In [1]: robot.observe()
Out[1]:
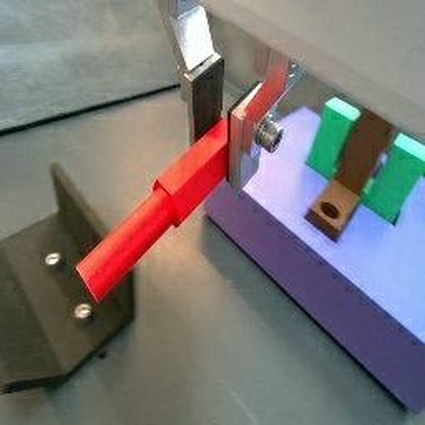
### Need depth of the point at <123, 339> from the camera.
0.200 m

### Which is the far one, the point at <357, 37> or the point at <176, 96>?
The point at <176, 96>

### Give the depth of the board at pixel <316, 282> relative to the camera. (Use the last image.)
0.224 m

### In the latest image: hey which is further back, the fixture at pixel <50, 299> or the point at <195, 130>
The fixture at pixel <50, 299>

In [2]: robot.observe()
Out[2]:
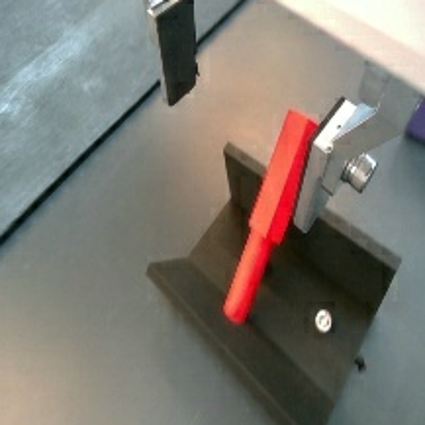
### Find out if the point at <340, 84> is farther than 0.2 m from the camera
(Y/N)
Y

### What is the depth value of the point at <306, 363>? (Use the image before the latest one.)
0.215 m

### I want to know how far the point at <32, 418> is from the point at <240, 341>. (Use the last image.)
0.146 m

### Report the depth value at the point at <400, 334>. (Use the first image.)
0.187 m

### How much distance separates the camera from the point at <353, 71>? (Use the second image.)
0.295 m

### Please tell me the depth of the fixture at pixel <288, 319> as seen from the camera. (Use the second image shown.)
0.194 m

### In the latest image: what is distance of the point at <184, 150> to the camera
0.289 m

